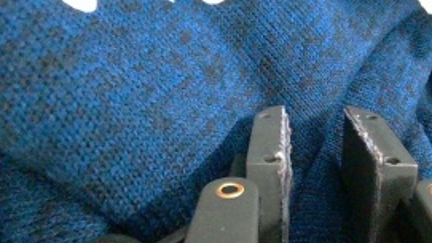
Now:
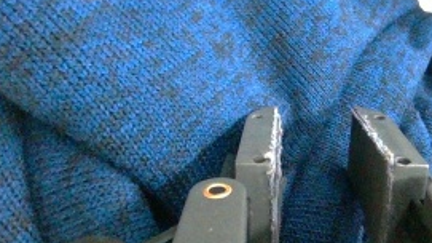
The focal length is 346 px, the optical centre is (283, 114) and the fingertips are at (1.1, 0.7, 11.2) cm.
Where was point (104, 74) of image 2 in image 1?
[96, 106]
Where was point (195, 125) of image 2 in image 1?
[189, 159]
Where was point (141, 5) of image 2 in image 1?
[130, 23]
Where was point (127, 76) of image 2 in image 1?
[119, 108]
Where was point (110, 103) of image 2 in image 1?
[101, 140]
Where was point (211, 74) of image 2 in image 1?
[202, 100]
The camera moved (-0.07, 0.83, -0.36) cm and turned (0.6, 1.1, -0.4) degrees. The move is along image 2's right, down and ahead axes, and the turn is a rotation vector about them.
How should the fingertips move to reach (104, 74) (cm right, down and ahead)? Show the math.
Same point in image 1: (96, 106)
Lens distortion: small
With the camera's turn undone = (96, 106) rotated by (-0.6, -1.1, 0.4) degrees = (87, 108)
Disparity in y = 108 - 74 = 34 px
Pixels from centre = 108 - 114 = -6 px
Depth = (focal length × move down - pixels from centre × move ahead) / disparity = (346 × 0.83 - (-6) × (-0.36)) / 34 = (287.18 - 2.16) / 34 = 285.02 / 34 = 8.4 cm
Right of the camera = (x - centre x) × depth / focal length = (104 - 283) × 8.4 / 346 = -4.3 cm
Down from the camera = (y - centre y) × depth / focal length = (74 - 114) × 8.4 / 346 = -1.0 cm
Offset = (right, down, depth) - fingertips = (-4.3, -1.0, 8.4) - (1.1, 0.7, 11.2) = (-5.4, -1.7, -2.8) cm
Between the fingers? no
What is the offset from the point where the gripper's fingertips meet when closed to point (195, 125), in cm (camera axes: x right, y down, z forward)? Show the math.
Same point in image 1: (189, 159)
Lens distortion: small
With the camera's turn undone = (189, 159) rotated by (-0.6, -1.1, 0.4) degrees = (181, 162)
Disparity in y = 162 - 125 = 37 px
Pixels from centre = 162 - 114 = 48 px
Depth = (focal length × move down - pixels from centre × move ahead) / disparity = (346 × 0.83 - 48 × (-0.36)) / 37 = (287.18 - (-17.28)) / 37 = 304.46 / 37 = 8.2 cm
Right of the camera = (x - centre x) × depth / focal length = (195 - 283) × 8.2 / 346 = -2.1 cm
Down from the camera = (y - centre y) × depth / focal length = (125 - 114) × 8.2 / 346 = 0.3 cm
Offset = (right, down, depth) - fingertips = (-2.1, 0.3, 8.2) - (1.1, 0.7, 11.2) = (-3.2, -0.4, -3.0) cm
Between the fingers? maybe
